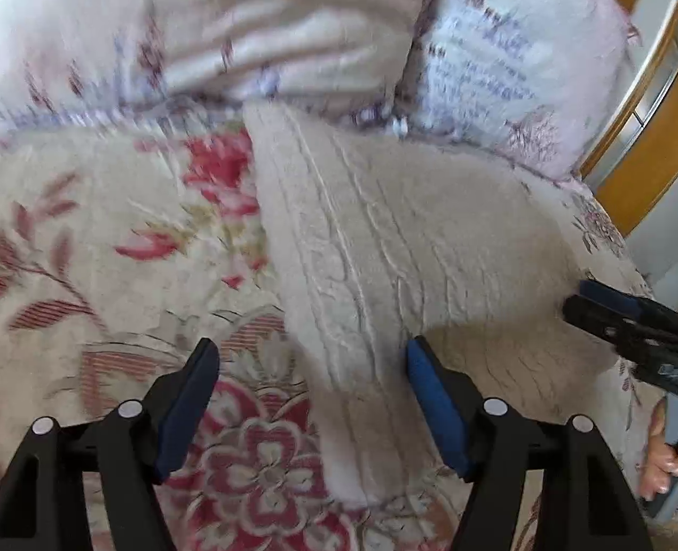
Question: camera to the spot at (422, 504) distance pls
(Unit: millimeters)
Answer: 124 mm

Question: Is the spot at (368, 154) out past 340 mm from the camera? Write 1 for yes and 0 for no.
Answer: 0

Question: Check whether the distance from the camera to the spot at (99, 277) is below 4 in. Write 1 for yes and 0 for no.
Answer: 0

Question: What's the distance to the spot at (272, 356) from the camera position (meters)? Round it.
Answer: 0.15 m

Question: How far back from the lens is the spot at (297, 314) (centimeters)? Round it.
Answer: 12 cm

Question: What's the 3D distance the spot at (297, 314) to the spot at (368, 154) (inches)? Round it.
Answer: 4 in

